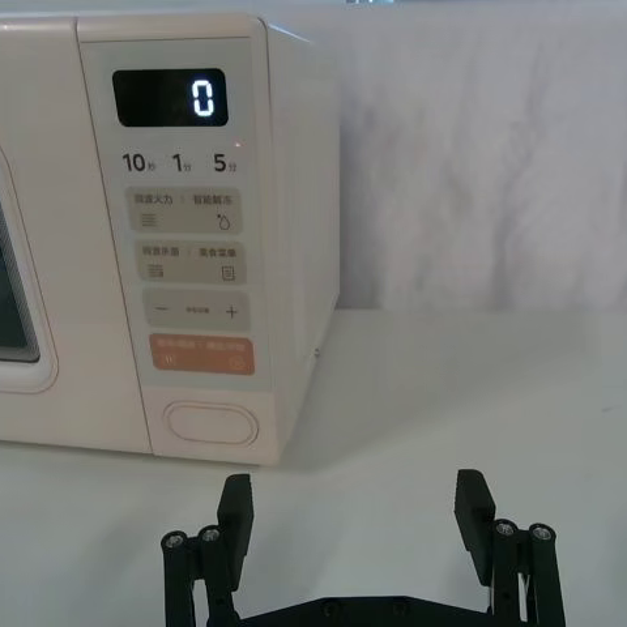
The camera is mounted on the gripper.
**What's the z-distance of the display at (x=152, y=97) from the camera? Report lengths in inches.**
About 9.0 in

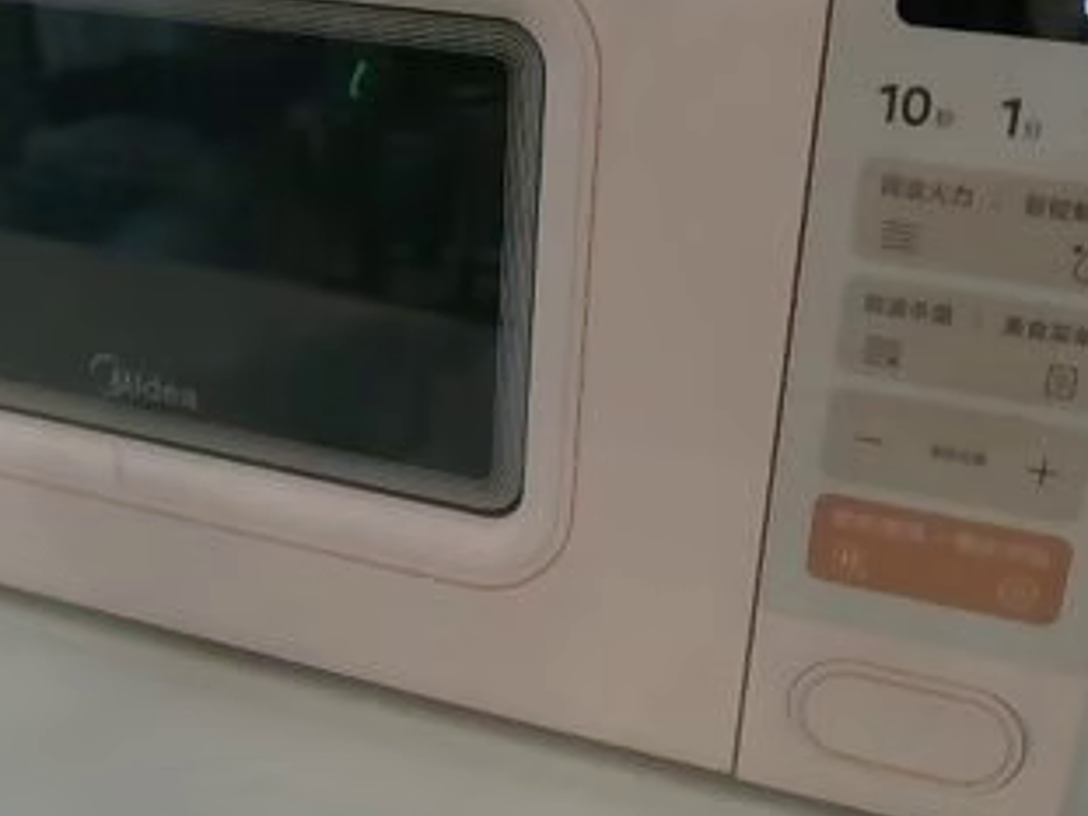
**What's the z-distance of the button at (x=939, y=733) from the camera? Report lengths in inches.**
About 13.1 in

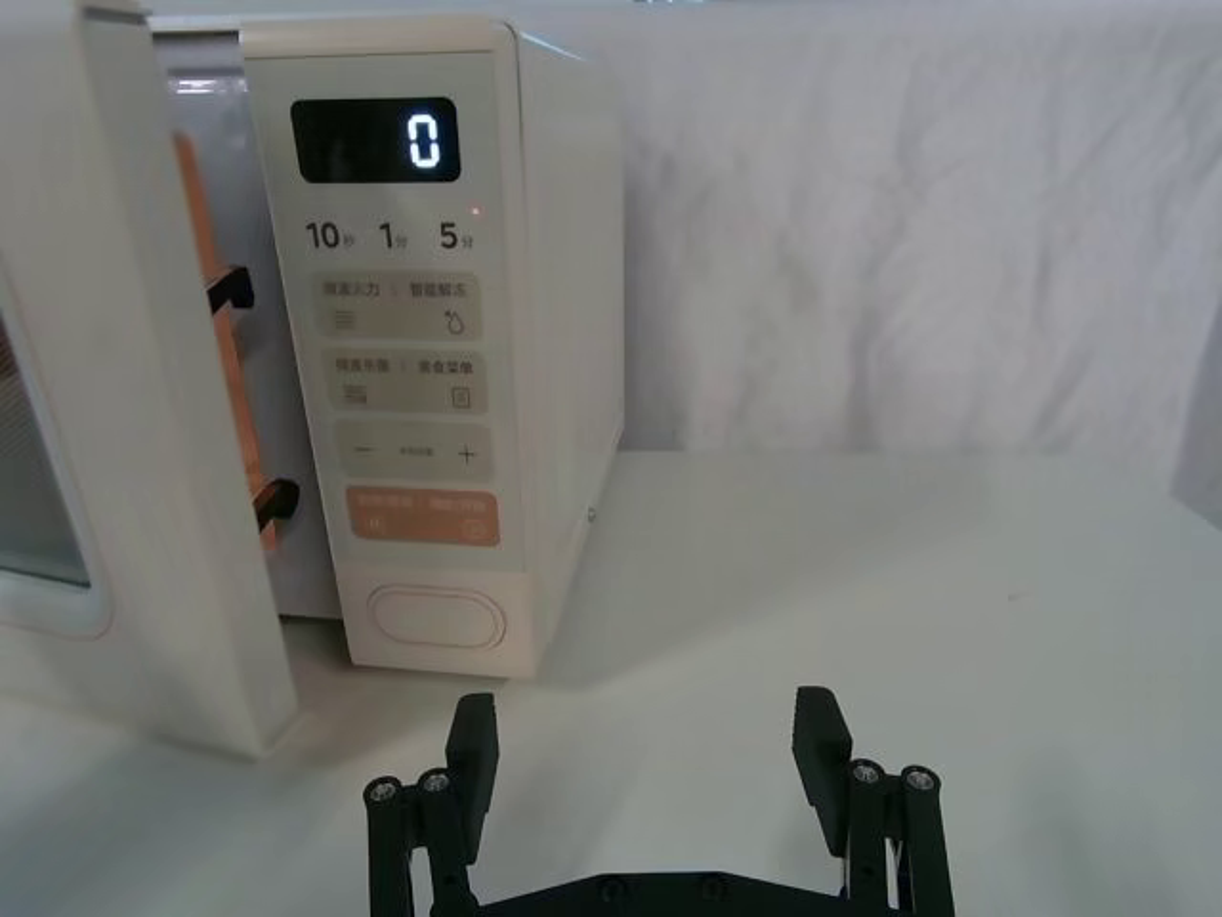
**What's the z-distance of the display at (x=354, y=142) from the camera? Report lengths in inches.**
About 9.0 in

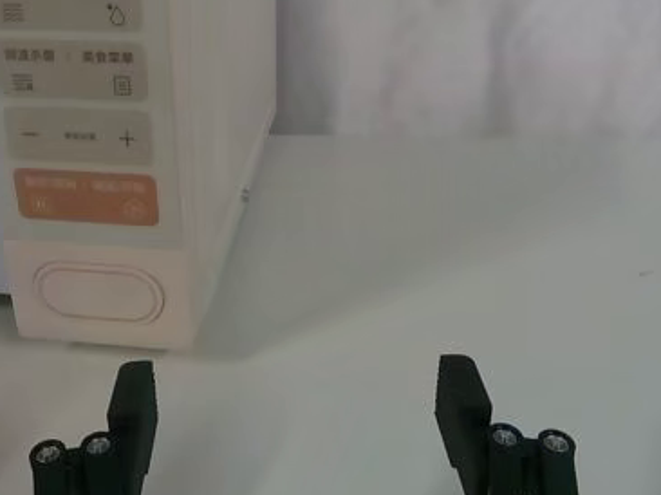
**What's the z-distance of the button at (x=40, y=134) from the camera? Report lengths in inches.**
About 10.7 in

